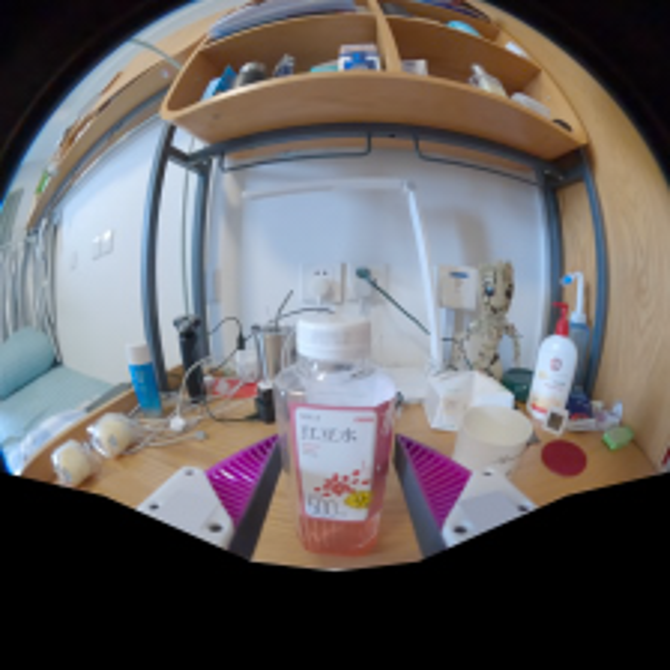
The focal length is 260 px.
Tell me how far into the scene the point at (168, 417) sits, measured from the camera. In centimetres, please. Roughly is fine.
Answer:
Estimated at 35 cm.
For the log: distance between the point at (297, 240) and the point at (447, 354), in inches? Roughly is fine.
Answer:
I get 15 in.
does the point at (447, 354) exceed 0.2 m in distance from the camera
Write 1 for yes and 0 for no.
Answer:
1
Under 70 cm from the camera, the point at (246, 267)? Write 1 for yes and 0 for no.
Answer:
1
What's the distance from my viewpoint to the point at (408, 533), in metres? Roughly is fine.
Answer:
0.17 m.
